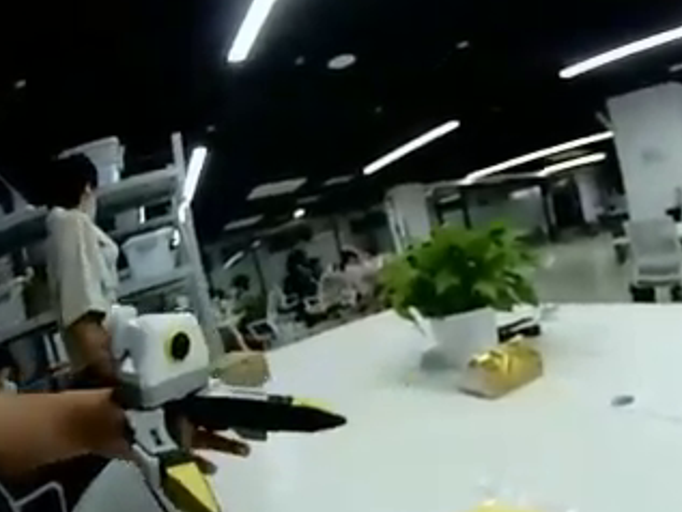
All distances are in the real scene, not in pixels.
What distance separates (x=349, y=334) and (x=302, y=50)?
2503mm

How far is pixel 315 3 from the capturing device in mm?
2794

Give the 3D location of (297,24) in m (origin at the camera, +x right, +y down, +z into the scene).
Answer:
(-0.417, -1.672, 3.021)

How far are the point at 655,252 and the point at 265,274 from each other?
4413 millimetres

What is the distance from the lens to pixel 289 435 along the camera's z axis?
851 millimetres

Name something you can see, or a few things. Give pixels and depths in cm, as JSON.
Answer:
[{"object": "plant", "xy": [459, 280], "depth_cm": 89.0}]

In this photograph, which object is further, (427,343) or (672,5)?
(672,5)

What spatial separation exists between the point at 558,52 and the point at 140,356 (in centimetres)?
445.0

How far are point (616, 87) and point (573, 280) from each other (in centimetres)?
251.5

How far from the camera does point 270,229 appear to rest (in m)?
5.83

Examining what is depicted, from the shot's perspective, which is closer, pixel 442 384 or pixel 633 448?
pixel 633 448

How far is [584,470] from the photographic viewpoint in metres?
0.42

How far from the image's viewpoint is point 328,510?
524 millimetres

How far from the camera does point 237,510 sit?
0.59 meters

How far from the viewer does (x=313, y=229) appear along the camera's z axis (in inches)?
227.08

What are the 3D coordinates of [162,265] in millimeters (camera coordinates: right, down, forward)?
(-1093, 18, 2620)

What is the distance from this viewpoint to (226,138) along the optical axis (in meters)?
4.57

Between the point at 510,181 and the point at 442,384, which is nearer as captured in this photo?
the point at 442,384
